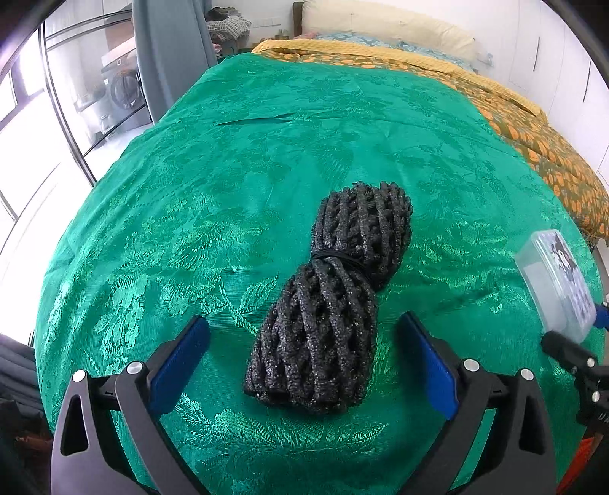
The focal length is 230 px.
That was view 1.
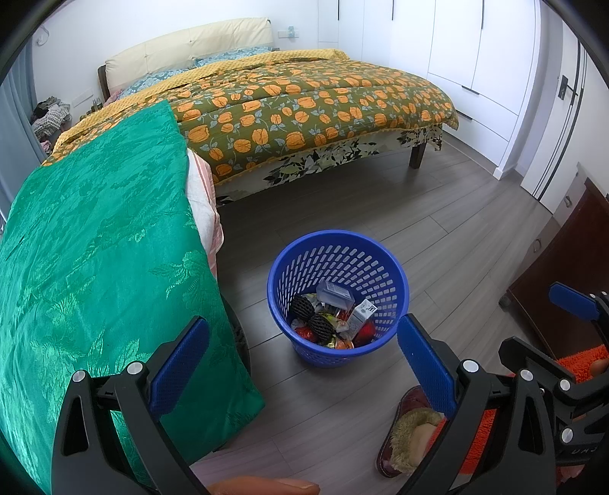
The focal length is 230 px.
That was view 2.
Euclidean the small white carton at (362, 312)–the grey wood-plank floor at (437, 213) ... 675 millimeters
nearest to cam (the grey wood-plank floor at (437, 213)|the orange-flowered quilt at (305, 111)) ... the orange-flowered quilt
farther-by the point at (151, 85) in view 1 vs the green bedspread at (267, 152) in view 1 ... 756 millimeters
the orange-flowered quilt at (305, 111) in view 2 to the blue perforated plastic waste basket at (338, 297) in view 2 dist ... 486 millimeters
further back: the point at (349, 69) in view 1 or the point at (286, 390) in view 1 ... the point at (349, 69) in view 1
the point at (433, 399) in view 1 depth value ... 66 millimeters
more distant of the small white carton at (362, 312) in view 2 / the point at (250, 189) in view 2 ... the point at (250, 189) in view 2
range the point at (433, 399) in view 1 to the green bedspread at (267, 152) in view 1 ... 220 millimeters
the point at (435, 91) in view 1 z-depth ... 382 millimeters
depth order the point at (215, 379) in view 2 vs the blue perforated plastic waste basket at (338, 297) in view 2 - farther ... the blue perforated plastic waste basket at (338, 297) in view 2
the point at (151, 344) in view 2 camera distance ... 120 millimeters
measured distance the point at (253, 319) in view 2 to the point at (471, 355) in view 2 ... 666 millimeters
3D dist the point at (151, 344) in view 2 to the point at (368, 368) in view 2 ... 550 millimeters
